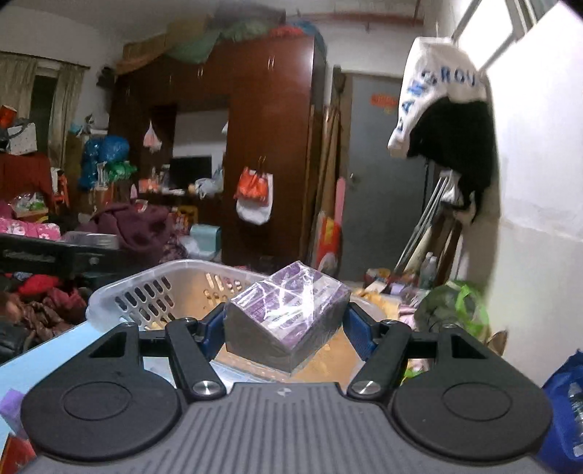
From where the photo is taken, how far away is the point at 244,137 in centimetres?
234.5

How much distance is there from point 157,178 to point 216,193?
97.3cm

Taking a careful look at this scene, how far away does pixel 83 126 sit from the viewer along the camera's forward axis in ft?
8.30

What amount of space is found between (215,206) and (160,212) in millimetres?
1587

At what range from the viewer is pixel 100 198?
2449mm

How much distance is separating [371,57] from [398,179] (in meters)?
1.38

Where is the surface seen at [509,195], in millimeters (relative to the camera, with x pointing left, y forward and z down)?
(-814, 753, -179)

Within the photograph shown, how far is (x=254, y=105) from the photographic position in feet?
7.38

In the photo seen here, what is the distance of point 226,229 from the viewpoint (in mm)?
2567

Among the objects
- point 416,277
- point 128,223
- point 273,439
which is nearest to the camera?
point 273,439

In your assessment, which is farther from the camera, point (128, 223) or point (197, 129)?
point (197, 129)

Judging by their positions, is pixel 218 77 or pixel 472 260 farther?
pixel 218 77

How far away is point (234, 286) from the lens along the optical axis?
35.5 centimetres

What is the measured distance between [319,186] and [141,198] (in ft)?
6.64

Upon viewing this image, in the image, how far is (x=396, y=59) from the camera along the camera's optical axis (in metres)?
2.21

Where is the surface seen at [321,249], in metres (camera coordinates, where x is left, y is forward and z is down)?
(-0.293, 2.509, 0.053)

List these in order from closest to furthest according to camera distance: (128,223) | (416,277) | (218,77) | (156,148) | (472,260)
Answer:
(128,223) < (472,260) < (416,277) < (218,77) < (156,148)

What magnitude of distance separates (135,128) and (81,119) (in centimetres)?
98.7

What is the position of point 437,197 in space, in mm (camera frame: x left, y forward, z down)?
(-918, 1508, -285)

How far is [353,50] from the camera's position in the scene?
2.33 m

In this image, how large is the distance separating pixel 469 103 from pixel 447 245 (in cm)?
74.8

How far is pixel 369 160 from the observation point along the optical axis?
7.804ft

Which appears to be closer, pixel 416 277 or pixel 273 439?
pixel 273 439
